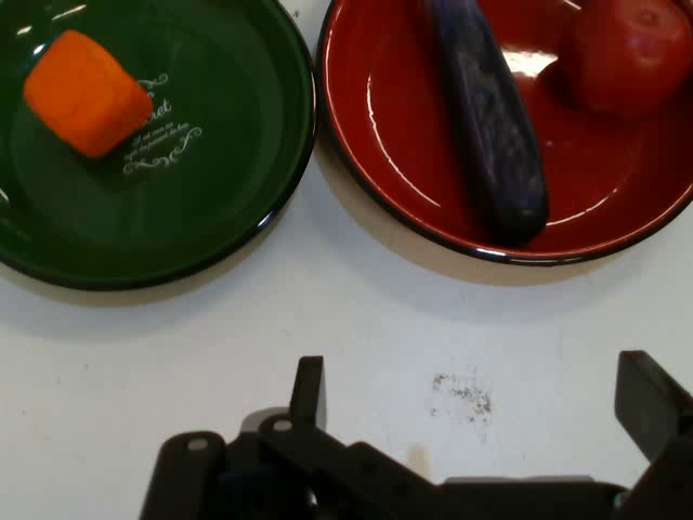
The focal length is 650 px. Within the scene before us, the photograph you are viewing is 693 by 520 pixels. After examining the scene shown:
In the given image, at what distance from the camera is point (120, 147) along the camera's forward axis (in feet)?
1.351

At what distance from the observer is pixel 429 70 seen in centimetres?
43.2

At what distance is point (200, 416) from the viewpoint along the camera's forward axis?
0.363 meters

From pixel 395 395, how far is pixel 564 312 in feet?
0.367

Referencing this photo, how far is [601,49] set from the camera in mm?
385

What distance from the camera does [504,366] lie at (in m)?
0.376

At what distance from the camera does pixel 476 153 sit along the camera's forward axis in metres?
0.385

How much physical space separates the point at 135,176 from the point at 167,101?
0.055 meters

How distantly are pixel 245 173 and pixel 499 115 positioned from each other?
0.157 metres

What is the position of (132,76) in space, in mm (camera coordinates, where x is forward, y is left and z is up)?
(427, 139, 118)

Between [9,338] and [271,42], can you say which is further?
[271,42]

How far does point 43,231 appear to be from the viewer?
0.387 meters

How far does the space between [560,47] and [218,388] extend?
0.969ft

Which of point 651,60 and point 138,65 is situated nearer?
point 651,60

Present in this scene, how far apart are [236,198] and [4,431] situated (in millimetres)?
181

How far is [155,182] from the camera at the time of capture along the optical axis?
15.95 inches

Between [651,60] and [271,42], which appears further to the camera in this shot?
[271,42]

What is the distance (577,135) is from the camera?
42.2cm

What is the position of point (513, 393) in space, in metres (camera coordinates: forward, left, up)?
(0.371, -0.094, -0.076)

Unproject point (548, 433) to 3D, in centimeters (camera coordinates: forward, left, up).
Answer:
(36.5, -11.1, -9.7)

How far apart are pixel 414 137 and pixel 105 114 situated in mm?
184
